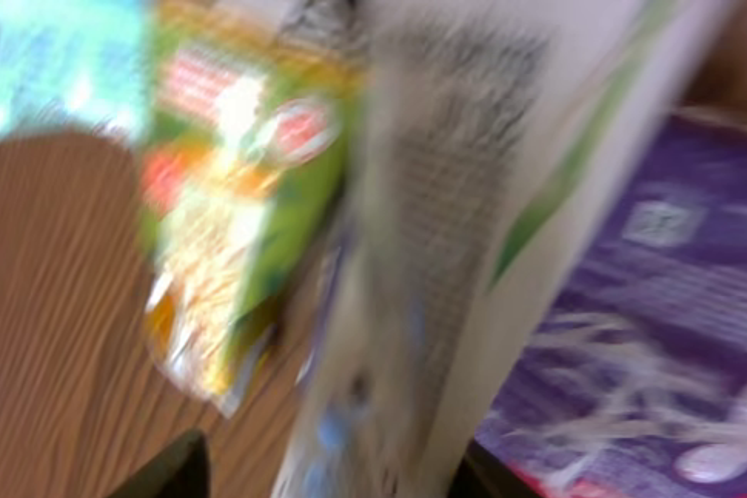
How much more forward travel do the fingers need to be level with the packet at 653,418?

The packet at 653,418: 1.8cm.

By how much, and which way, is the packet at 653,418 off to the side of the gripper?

Looks like 7.6cm right.

